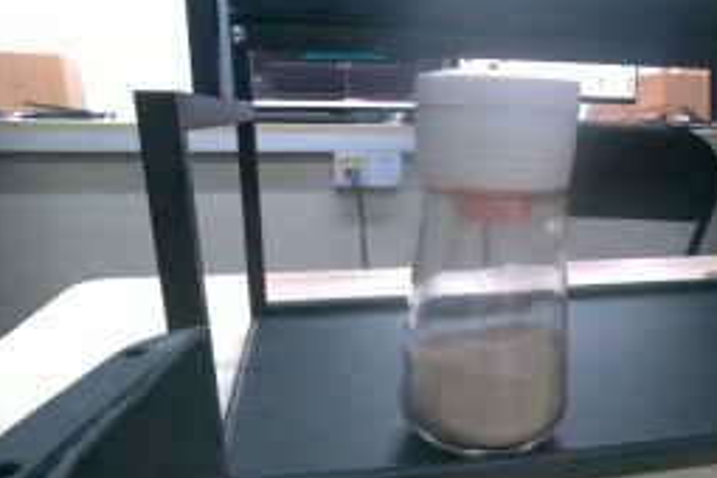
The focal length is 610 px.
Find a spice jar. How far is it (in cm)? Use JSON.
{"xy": [496, 122], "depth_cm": 20.1}
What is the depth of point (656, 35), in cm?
39.9
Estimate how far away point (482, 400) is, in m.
0.24
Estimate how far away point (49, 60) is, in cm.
330.4
